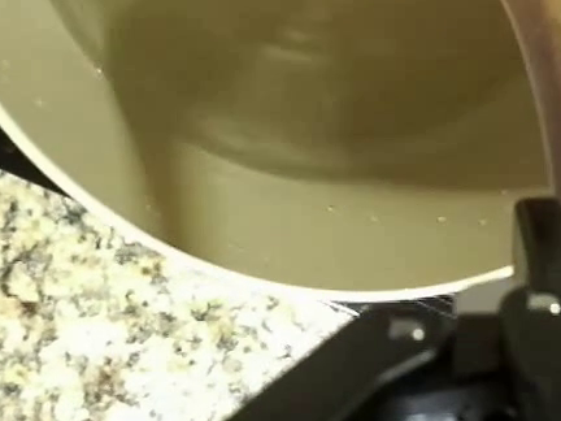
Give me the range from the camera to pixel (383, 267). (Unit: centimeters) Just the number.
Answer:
30.1
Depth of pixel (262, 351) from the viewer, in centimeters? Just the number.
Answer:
48.1
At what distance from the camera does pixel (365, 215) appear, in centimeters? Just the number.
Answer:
33.6
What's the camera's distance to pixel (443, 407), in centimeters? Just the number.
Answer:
11.7
